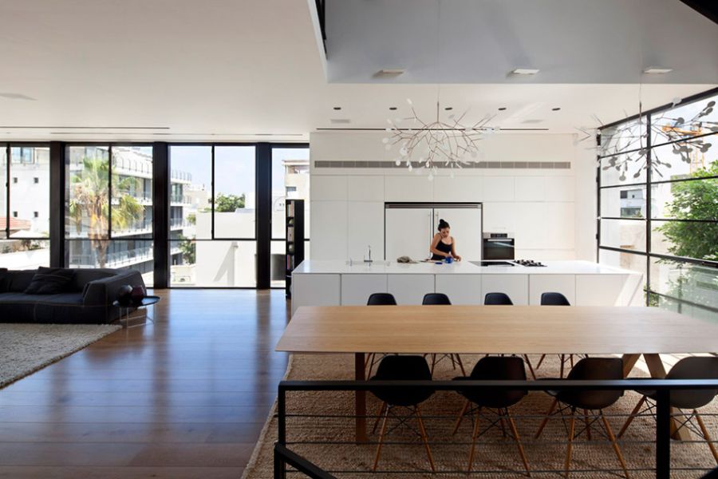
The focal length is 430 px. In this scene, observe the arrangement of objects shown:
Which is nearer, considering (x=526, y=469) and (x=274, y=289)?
(x=526, y=469)

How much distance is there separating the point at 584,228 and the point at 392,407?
19.0 feet

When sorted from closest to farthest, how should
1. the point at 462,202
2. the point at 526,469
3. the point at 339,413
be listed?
the point at 526,469 < the point at 339,413 < the point at 462,202

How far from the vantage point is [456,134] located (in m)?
7.72

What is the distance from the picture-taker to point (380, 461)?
282 centimetres

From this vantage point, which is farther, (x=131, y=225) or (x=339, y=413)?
(x=131, y=225)

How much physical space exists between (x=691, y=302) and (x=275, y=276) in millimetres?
7114

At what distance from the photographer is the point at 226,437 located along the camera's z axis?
123 inches

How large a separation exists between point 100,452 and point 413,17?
512 centimetres

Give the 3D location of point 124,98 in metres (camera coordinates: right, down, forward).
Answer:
(-3.06, -1.84, 5.63)

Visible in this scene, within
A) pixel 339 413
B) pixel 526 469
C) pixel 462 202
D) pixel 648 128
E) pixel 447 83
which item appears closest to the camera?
pixel 526 469

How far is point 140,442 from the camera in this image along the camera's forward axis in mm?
3051

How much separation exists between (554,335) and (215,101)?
16.5 ft

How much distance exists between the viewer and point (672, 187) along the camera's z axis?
5.78 metres

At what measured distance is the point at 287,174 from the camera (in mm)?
9109

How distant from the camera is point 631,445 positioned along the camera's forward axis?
3.04 meters

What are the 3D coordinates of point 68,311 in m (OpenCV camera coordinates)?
(-4.24, 1.05, 6.29)

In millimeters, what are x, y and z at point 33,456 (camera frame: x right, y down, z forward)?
(-2183, 1454, 2895)

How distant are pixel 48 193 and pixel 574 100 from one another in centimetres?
1012

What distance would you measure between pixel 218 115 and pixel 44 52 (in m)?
2.72

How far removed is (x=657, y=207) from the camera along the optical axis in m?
6.06

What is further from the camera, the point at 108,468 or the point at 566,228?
the point at 566,228

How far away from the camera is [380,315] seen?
3.72 meters
